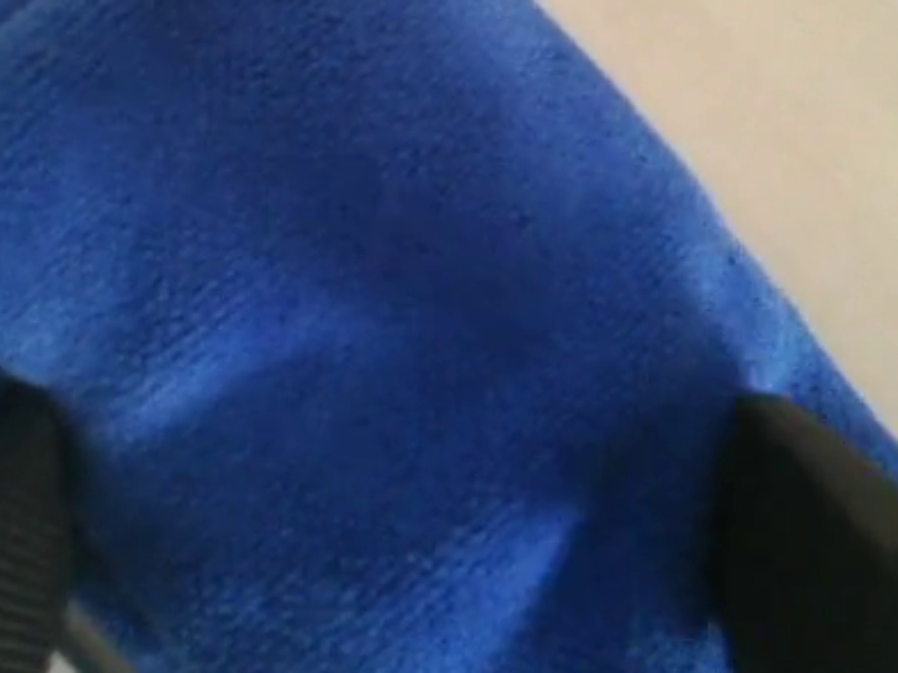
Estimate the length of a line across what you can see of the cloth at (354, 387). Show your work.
Actual size ~ 7.3 cm
Edge pixels: (93, 612), (652, 131)
Size in pixels = sqrt((652 - 93)**2 + (612 - 131)**2) = 737 px
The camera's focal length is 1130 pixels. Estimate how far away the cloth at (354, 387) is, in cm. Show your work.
Distance = focal length * actual size / size in pixels = 1130 * 7.3 / 737 = 11.2 cm
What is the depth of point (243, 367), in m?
0.102
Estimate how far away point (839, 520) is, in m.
0.093
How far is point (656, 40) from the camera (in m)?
0.146
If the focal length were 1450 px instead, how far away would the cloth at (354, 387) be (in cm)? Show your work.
Distance = focal length * actual size / size in pixels = 1450 * 7.3 / 737 = 14.4 cm
